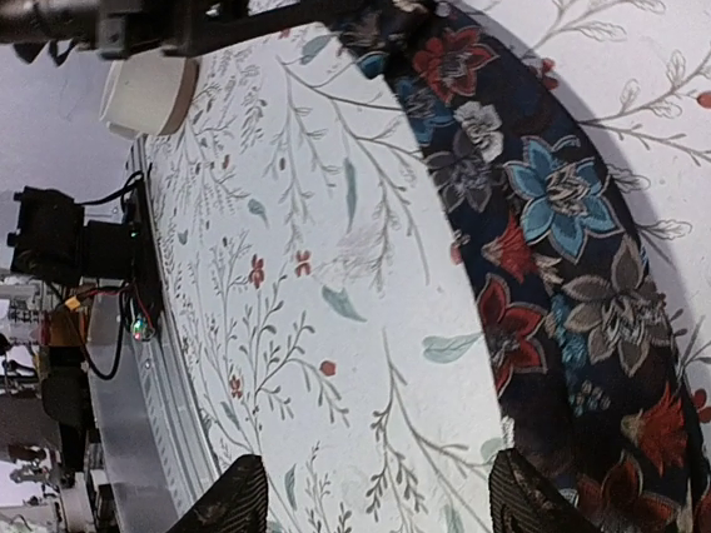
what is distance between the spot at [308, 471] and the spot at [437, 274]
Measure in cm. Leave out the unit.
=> 12.4
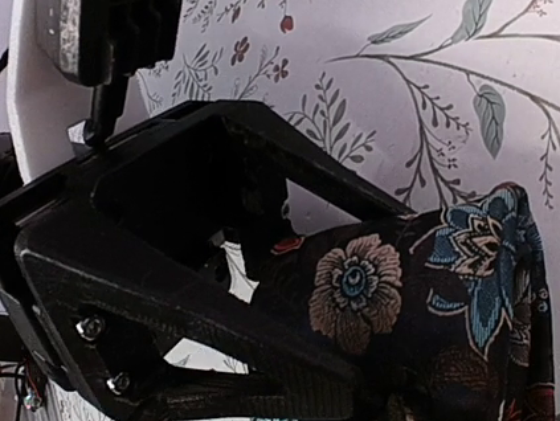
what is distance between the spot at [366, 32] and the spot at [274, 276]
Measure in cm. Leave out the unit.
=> 11.0
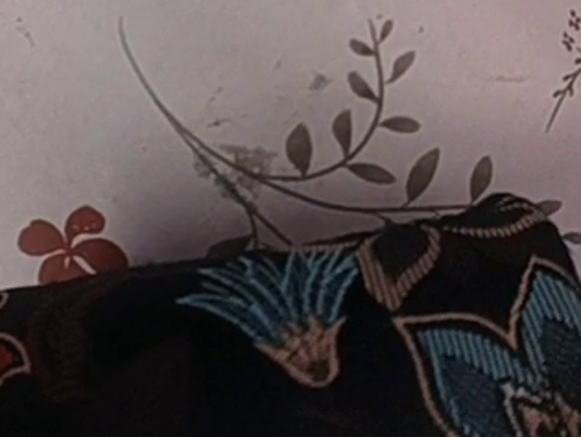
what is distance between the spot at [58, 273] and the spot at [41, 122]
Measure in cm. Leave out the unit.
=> 2.4
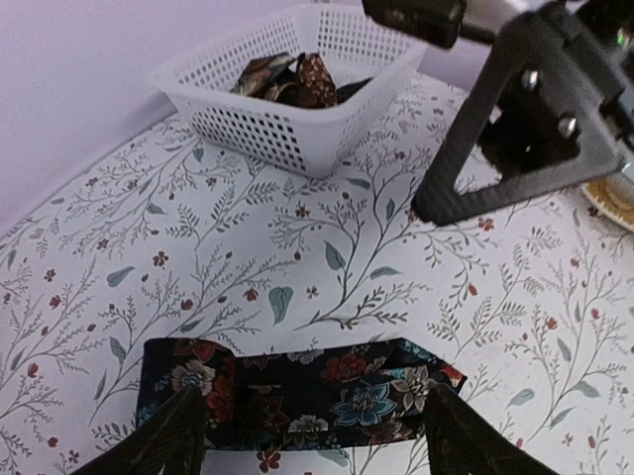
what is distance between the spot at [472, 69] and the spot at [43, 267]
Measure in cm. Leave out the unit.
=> 68.8
